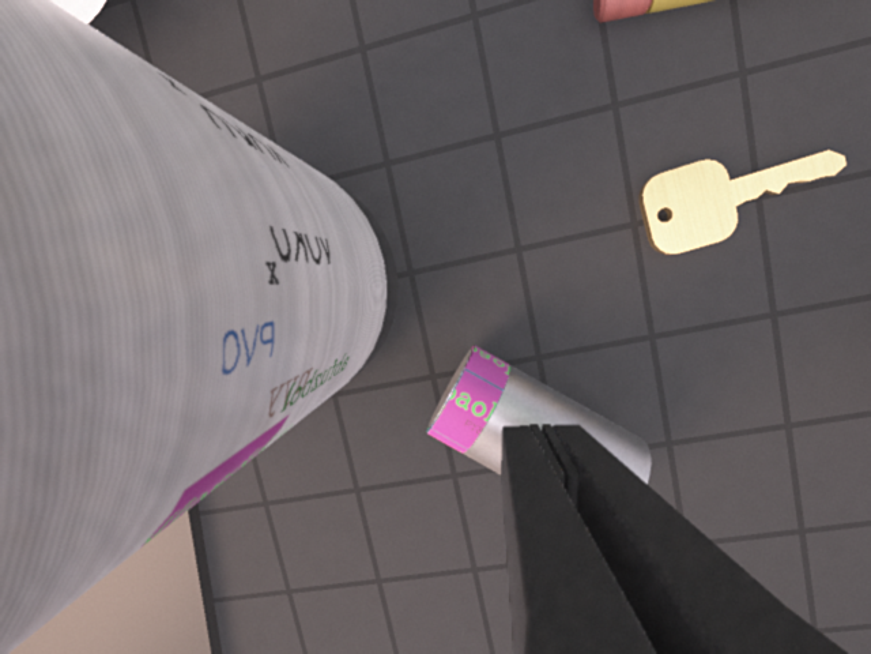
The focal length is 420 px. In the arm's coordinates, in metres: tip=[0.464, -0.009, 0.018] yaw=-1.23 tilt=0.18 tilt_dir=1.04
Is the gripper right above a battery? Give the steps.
Battery: pixel (517, 401)
Spot straight below the gripper: (535, 442)
Error right in the image ≈ -0.004 m
Error up in the image ≈ 0.009 m
Image right, in the arm's axes = (cos(yaw), sin(yaw)) = (cos(-1.23), sin(-1.23)) = (0.334, -0.942)
Image up, in the arm's axes = (-sin(yaw), cos(yaw)) = (0.942, 0.334)
Move = error right * image right + error up * image up = -0.004 * (0.334, -0.942) + 0.009 * (0.942, 0.334) = (0.007, 0.007) m
New position = tip + move = (0.464, -0.009) + (0.007, 0.007) = (0.471, -0.002) m
Distance to move = sqrt(0.007^2 + 0.007^2) = 0.010 m
Lined up (within 0.02 m)? 0.010 < 0.02, so yes
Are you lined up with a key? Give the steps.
Key: pixel (715, 198)
Spot straight below the gripper: (535, 442)
Error right in the image ≈ 0.047 m
Error up in the image ≈ 0.057 m
Image right, in the arm's axes = (cos(yaw), sin(yaw)) = (cos(-1.23), sin(-1.23)) = (0.334, -0.942)
Image up, in the arm's axes = (-sin(yaw), cos(yaw)) = (0.942, 0.334)
Move = error right * image right + error up * image up = 0.047 * (0.334, -0.942) + 0.057 * (0.942, 0.334) = (0.069, -0.025) m
New position = tip + move = (0.464, -0.009) + (0.069, -0.025) = (0.533, -0.034) m
Distance to move = sqrt(0.069^2 + (-0.025)^2) = 0.073 m
Lined up (within 0.02 m)? 0.073 >= 0.02, so no
